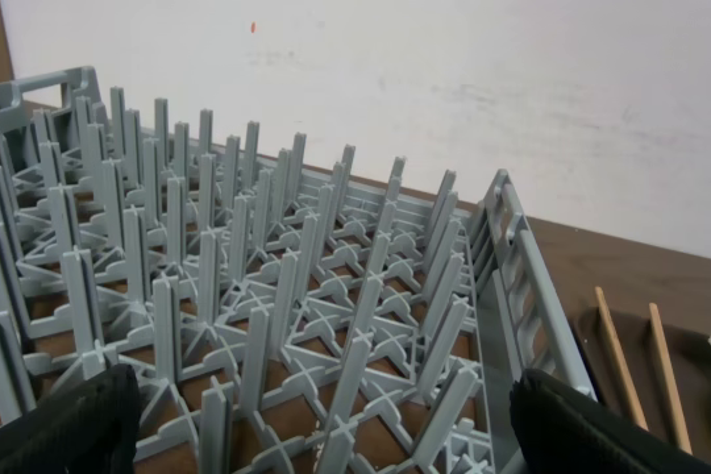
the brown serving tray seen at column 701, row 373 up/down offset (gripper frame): 20.2 centimeters down.
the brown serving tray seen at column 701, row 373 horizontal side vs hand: Right.
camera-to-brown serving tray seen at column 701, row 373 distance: 37.7 centimeters.
